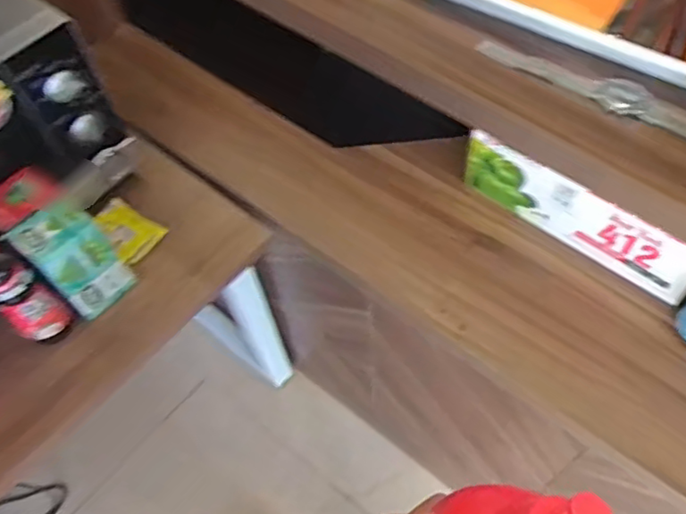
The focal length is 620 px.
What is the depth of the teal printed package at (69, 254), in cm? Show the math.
Opposite edges: (32, 214), (118, 300)
Actual size: about 14.9 cm
Size in the image = sqrt((118 - 32)^2 + (300 - 214)^2) = 122 px
Distance = focal length * actual size / size in the image = 620 * 14.9 / 122 = 75.7 cm
